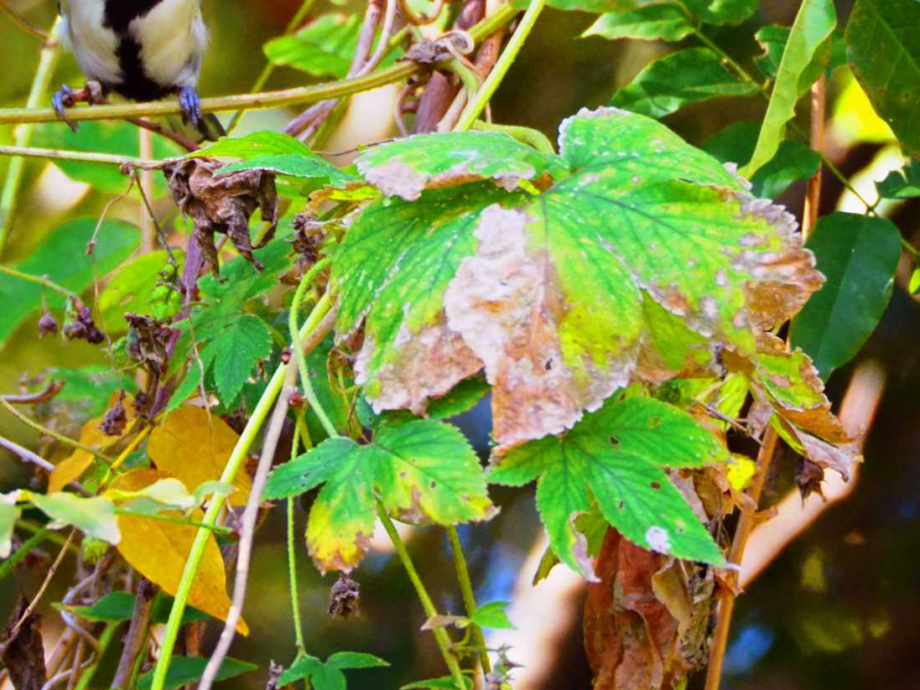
the green leaf at pixel 559,275 longest visible dimension (cm) = 14
Euclidean the hanging dry leaf at pixel 169,547–the green leaf at pixel 559,275 (cm) = 17
